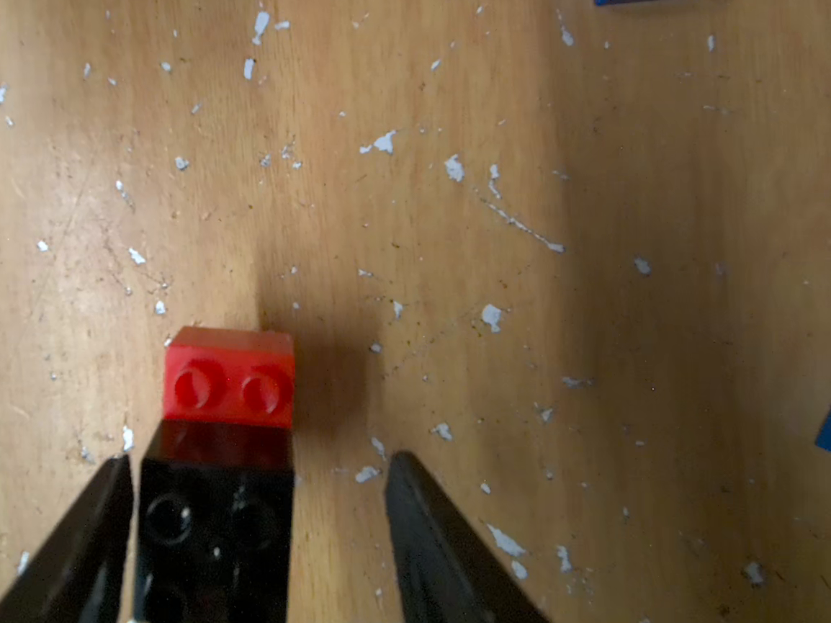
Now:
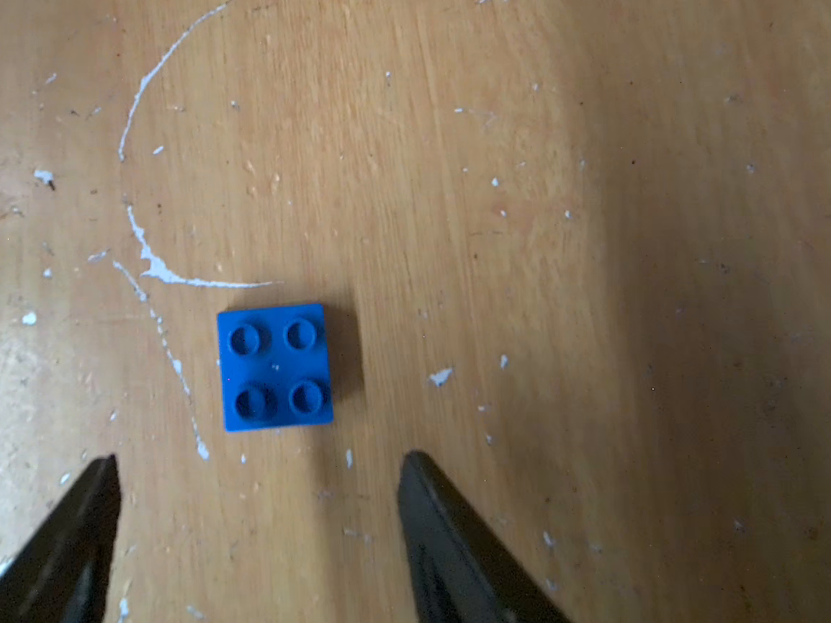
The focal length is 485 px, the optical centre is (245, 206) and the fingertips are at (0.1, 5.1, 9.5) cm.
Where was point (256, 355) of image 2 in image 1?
out of view
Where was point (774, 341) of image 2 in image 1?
out of view
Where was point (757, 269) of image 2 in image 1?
out of view
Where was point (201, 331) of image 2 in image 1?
out of view
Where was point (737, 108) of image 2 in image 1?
out of view
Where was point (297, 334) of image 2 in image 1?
out of view
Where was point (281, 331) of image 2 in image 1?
out of view
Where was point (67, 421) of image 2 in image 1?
[434, 15]
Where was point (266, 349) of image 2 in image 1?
out of view
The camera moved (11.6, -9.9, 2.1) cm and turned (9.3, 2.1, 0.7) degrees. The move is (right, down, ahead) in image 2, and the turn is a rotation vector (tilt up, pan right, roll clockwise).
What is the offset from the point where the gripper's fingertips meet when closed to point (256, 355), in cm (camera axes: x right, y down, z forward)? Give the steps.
In image 1: out of view, so can't triangulate
Estimated depth ≈ 13.8 cm
Right of the camera ≈ 0.3 cm
Down from the camera ≈ 4.0 cm
From the fingertips = (right, down, depth) − fingertips = (0.3, 4.0, 13.8) − (0.1, 5.1, 9.5) = (0.2, -1.1, 4.3) cm
If I closed now, would that point be between the fingertips? no
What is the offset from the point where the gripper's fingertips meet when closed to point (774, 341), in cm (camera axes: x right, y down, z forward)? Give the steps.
In image 1: out of view, so can't triangulate
Estimated depth ≈ 15.4 cm
Right of the camera ≈ 16.8 cm
Down from the camera ≈ 4.0 cm
From the fingertips = (right, down, depth) − fingertips = (16.8, 4.0, 15.4) − (0.1, 5.1, 9.5) = (16.7, -1.1, 5.9) cm
If I closed now, would that point be between the fingertips? no
